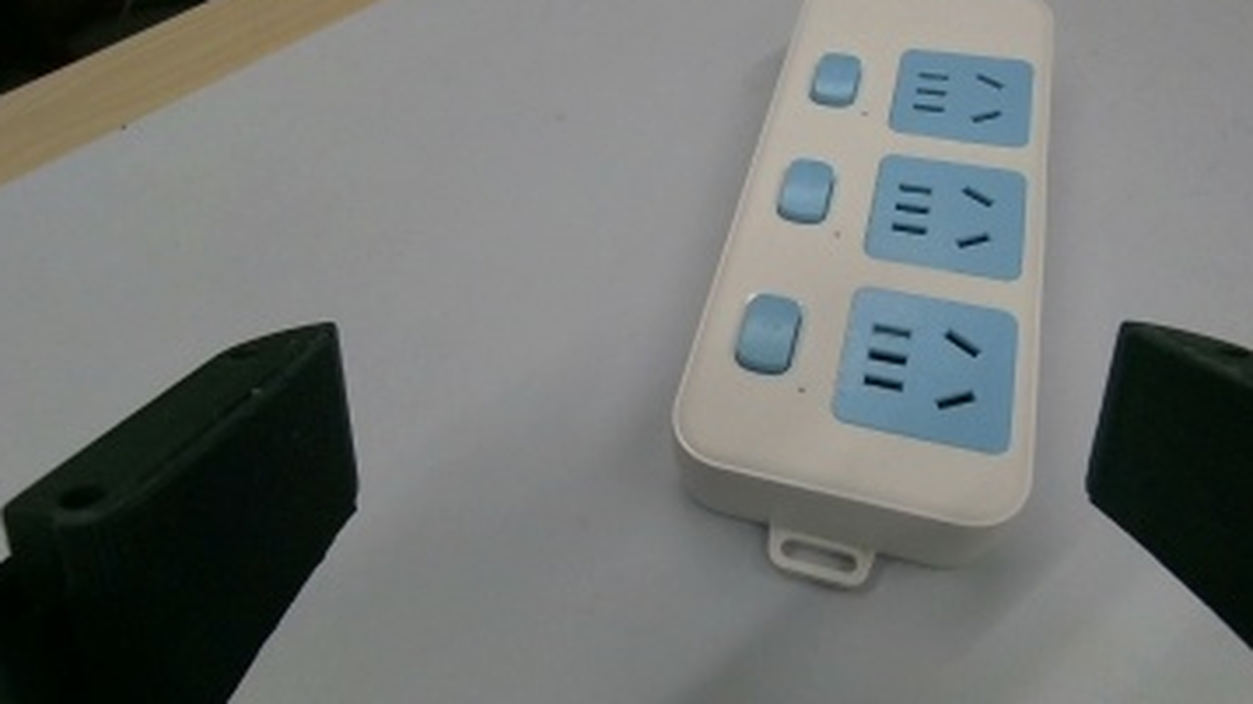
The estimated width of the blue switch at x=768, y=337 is 0.013 meters.
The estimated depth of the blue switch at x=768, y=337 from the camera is 0.163 meters.
